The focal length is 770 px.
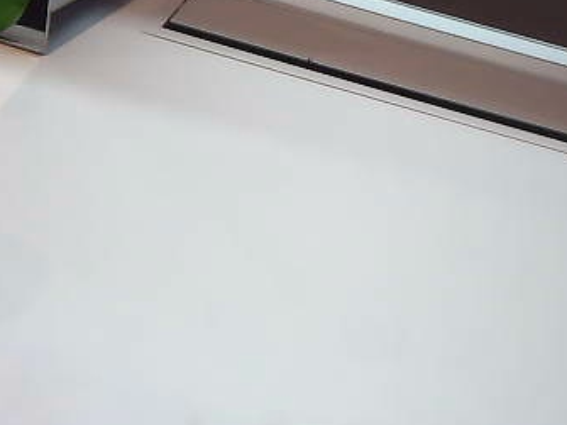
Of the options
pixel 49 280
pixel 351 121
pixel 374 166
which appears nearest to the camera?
pixel 49 280

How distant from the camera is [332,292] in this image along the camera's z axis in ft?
1.449

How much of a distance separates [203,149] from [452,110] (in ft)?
0.709

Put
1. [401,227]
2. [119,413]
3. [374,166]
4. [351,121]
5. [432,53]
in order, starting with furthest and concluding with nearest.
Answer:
[432,53], [351,121], [374,166], [401,227], [119,413]

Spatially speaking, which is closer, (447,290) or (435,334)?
(435,334)

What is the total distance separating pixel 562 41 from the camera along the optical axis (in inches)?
27.47

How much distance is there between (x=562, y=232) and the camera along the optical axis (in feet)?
1.696

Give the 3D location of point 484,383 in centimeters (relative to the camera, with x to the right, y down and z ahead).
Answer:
(10.8, 9.2, 40.7)

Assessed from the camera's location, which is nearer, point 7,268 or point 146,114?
point 7,268

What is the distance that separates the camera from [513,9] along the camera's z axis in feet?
2.262

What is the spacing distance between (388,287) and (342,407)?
92 mm

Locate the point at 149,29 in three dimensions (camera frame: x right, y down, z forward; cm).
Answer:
(-10.7, -14.7, 63.1)

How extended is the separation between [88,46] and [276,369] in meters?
0.322

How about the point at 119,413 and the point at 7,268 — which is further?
the point at 7,268

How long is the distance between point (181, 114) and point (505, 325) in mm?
265

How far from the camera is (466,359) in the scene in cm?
41.7

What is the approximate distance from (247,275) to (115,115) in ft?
0.547

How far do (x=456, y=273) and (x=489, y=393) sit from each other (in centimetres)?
8.9

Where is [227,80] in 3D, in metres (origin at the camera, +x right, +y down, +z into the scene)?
(-0.042, -0.101, 0.595)

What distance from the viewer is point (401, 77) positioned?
0.643m

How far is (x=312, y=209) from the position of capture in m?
0.494

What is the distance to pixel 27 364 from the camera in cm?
37.6

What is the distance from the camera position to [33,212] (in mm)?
453
